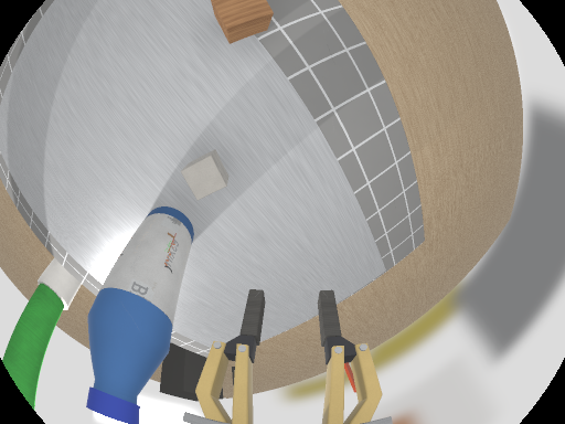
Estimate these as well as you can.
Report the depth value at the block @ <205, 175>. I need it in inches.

5.7

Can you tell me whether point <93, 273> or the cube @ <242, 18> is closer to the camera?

cube @ <242, 18>

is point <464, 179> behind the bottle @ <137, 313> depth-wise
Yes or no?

yes

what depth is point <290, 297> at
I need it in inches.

10.9

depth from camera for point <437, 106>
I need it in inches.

40.4

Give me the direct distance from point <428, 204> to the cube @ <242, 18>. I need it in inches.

75.8

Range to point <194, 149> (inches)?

6.2

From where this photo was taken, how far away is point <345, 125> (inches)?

6.9

